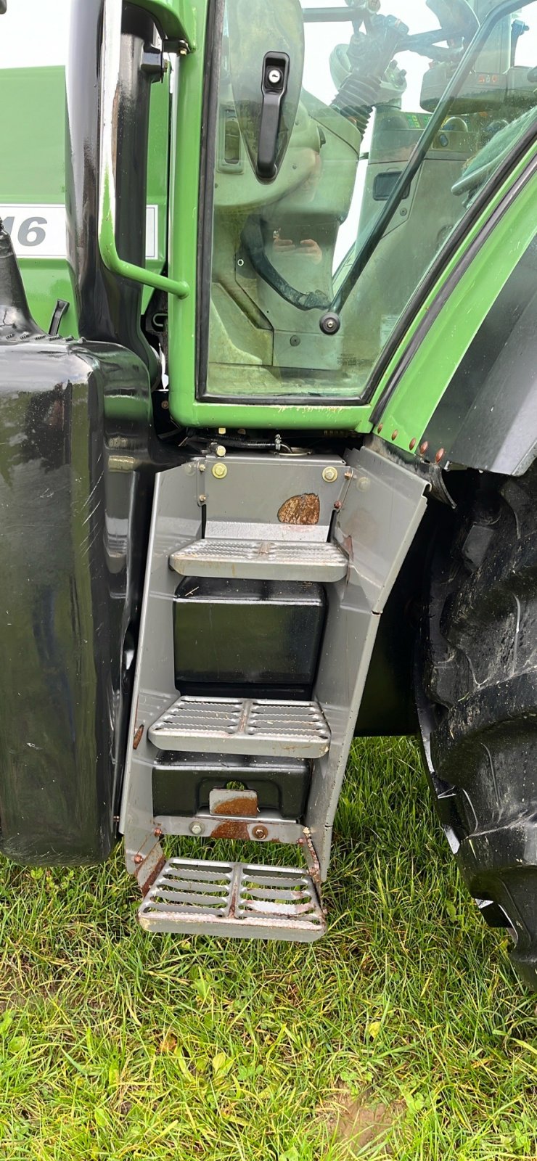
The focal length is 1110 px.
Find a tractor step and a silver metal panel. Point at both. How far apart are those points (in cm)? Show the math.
Tractor step: at (234, 901), depth: about 213.3 cm
Silver metal panel: at (358, 615), depth: about 203.8 cm
Difference across the image: about 59.7 cm
Depth difference = 213.3 - 203.8 = 9.5 cm
Straight-line distance = sqrt(difference across the image^2 + depth difference^2) = sqrt(59.7^2 + 9.5^2) = 60.5 cm
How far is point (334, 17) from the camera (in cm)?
196.0
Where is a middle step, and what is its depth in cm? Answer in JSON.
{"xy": [244, 727], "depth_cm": 214.0}
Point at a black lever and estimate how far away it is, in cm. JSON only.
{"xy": [271, 112], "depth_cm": 194.2}
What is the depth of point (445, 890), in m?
2.633
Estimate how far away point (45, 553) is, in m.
1.808
